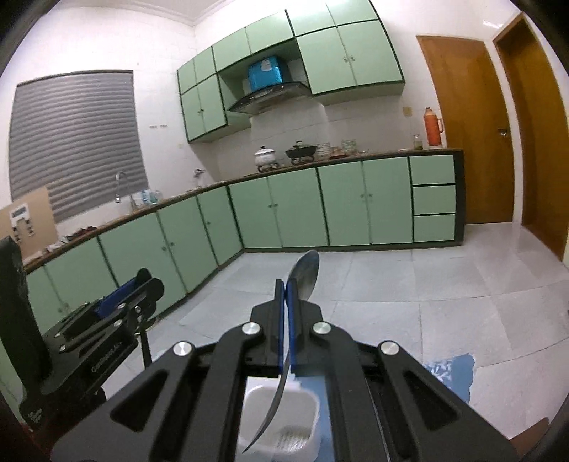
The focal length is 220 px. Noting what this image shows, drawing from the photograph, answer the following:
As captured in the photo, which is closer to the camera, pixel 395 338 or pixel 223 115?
pixel 395 338

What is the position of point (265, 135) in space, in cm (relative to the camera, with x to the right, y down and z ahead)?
(-21.5, -109.1, 228.4)

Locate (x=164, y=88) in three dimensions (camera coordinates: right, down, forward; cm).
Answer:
(-140.3, -167.4, 182.9)

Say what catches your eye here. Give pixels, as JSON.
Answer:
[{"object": "white holder", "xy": [281, 423]}, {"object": "metal spoon", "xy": [304, 270]}]

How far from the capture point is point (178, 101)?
80.63 inches

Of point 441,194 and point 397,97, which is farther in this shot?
point 397,97

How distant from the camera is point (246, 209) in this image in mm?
2119

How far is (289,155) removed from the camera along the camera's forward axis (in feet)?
6.399

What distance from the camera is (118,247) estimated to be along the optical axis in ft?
3.621

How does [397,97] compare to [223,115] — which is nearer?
[397,97]

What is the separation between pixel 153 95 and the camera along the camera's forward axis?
1723 millimetres

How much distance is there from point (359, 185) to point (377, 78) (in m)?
0.903

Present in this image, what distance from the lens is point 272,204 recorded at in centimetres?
197.1

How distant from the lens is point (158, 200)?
6.146 ft

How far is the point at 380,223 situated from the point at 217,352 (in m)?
1.746

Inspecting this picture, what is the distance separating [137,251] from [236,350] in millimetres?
1519

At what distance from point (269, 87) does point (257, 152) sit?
0.672 meters

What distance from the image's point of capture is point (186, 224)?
1631mm
